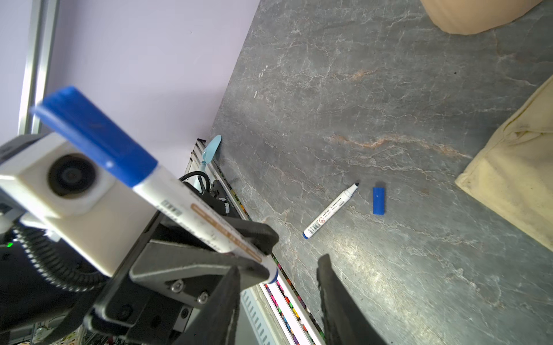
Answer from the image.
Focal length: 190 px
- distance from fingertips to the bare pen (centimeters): 22.0
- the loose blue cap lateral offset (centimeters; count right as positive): +13.2
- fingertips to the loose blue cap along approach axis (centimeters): 14.6
